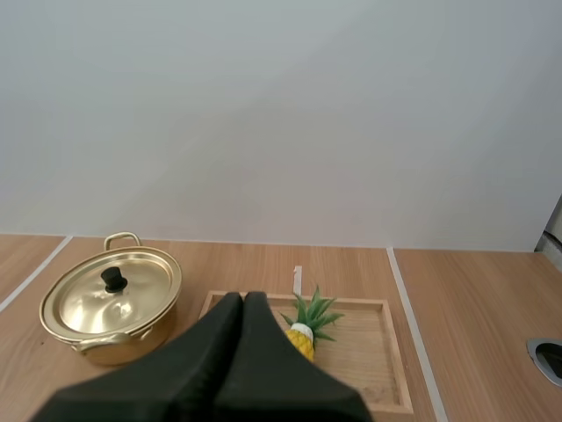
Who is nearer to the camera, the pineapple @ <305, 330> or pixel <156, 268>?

the pineapple @ <305, 330>

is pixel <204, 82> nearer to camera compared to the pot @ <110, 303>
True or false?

false

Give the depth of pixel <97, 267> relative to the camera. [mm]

about 483 millimetres

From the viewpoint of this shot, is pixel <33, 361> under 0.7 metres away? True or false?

true

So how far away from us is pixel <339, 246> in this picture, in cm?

about 62.7 centimetres

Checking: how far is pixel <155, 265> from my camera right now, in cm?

about 48.6 centimetres

